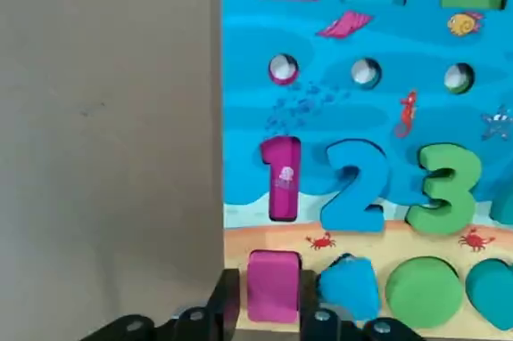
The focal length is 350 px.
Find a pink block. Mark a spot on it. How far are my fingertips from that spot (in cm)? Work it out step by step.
Where the fingertips would meet: at (268, 287), depth ≈ 15.6 cm
Pink block: at (272, 269), depth ≈ 15.6 cm
Ahead = object depth − fingertip depth = 15.6 − 15.6 = 0.0 cm
Right of the fingertips ≈ 0.2 cm
Down from the fingertips ≈ -0.8 cm
Distance = √(ahead² + right² + down²) = √(0.0² + 0.2² + (-0.8)²) = 0.8 cm
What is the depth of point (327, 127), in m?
0.146
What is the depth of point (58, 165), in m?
0.158
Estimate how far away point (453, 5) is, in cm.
13.4
